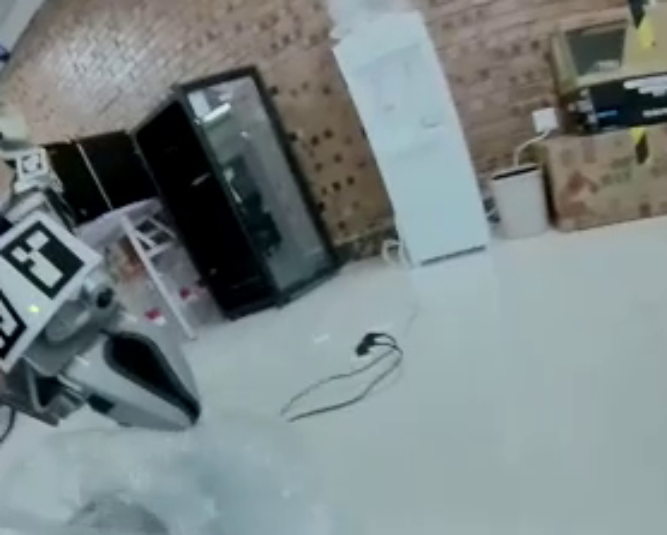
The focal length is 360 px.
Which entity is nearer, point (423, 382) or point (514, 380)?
point (514, 380)

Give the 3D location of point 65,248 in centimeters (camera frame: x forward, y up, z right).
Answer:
(25.3, 2.5, -20.1)

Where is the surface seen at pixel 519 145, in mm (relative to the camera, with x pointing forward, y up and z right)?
(1520, 573, 790)

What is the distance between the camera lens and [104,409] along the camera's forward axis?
0.241 meters

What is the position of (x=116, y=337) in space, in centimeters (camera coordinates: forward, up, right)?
(27.7, -4.8, -18.0)

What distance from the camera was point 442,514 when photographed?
1.248ft

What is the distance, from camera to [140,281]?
1.922 metres

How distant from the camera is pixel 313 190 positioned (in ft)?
6.331

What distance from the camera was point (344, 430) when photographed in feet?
2.105

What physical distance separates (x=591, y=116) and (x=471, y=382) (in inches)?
42.32

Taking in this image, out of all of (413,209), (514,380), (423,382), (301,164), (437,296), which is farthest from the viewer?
(301,164)

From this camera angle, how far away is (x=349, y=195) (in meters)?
1.878

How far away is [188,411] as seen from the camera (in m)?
0.272

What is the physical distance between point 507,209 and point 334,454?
111.6cm

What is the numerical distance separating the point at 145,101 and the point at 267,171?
1.018 meters

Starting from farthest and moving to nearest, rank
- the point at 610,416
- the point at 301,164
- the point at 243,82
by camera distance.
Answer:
the point at 301,164
the point at 243,82
the point at 610,416

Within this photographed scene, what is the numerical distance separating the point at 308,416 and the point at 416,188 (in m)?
0.919

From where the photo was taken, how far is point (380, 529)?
395 millimetres

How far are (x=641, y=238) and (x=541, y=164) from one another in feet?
1.584

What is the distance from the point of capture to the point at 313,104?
1.777 metres

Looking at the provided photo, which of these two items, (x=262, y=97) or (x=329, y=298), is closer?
(x=329, y=298)

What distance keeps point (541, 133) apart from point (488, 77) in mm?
321
